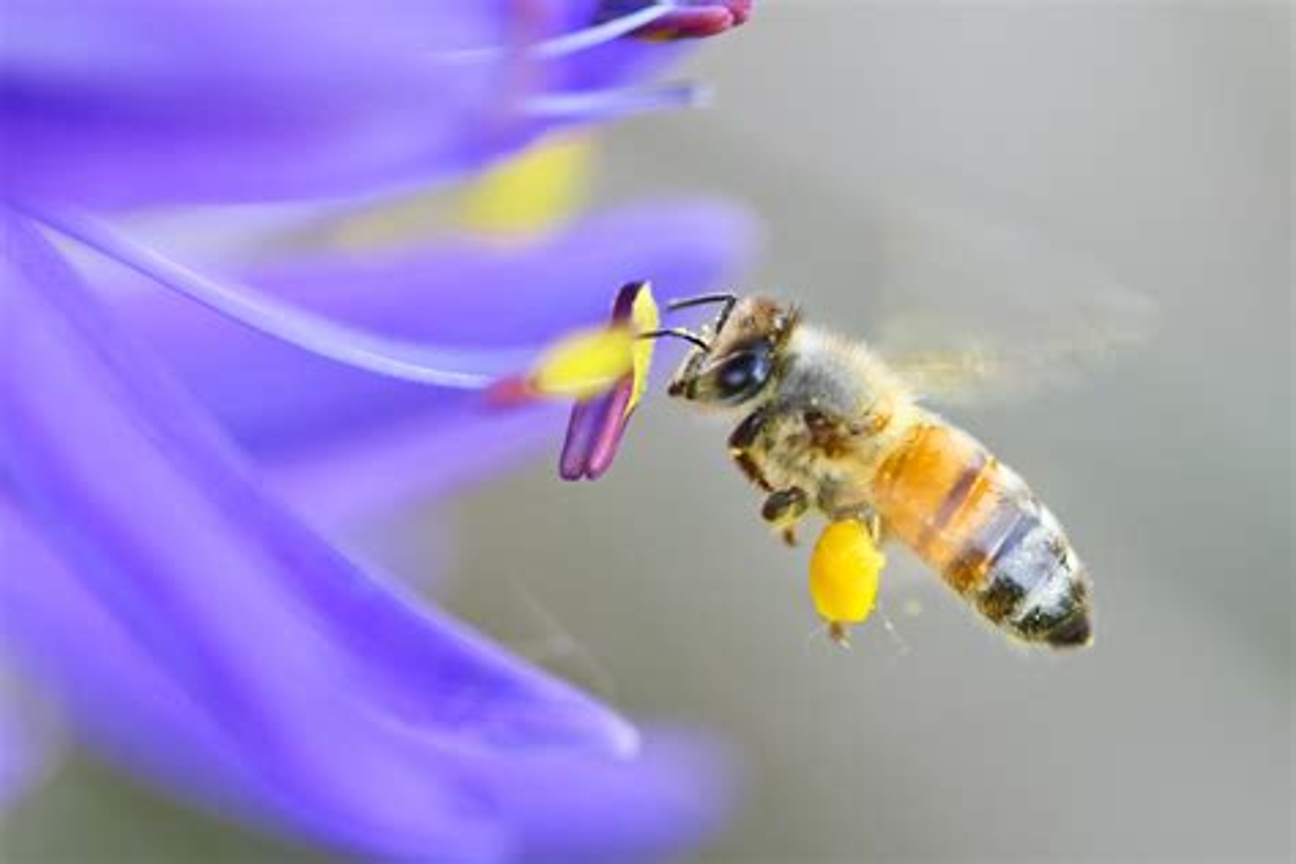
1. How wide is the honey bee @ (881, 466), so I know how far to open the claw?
0.5 centimeters.
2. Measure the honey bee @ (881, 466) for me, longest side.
1.4 centimeters.
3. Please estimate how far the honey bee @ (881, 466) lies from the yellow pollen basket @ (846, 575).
0.5 centimeters.
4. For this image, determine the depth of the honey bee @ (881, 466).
10.4 centimeters.
